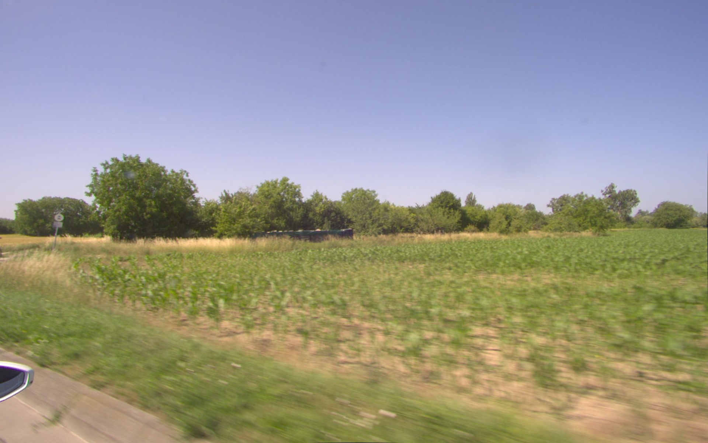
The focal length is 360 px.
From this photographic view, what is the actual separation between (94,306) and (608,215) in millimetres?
86938

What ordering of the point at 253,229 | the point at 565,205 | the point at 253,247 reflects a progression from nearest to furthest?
the point at 253,247 < the point at 253,229 < the point at 565,205

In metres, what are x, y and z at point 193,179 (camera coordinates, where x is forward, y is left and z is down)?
(52.35, 23.24, -6.69)

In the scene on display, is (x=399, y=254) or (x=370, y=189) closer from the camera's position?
(x=399, y=254)

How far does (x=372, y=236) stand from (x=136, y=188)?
2839 centimetres

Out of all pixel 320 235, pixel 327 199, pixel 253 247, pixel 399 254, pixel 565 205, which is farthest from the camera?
pixel 565 205

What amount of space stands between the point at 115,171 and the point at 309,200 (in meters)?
26.5

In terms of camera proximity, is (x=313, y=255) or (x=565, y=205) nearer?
(x=313, y=255)

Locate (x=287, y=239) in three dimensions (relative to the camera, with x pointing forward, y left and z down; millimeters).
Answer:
(32802, 6120, 930)

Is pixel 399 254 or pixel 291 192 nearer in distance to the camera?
pixel 399 254

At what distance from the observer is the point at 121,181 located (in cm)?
4135

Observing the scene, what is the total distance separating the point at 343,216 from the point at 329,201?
347cm

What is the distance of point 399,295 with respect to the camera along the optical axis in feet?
31.6

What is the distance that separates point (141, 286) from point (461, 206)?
72.6 meters

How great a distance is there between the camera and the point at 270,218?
52.7 metres

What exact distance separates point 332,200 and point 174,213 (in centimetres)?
2313

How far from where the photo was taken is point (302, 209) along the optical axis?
5505cm

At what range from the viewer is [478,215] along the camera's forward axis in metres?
79.4

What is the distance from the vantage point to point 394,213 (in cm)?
4143

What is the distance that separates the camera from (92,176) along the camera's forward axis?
44.3 m

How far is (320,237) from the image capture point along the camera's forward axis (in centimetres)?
3690

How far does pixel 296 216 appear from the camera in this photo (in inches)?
2129

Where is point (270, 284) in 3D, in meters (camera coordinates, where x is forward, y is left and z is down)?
(10.08, 2.35, 1.51)
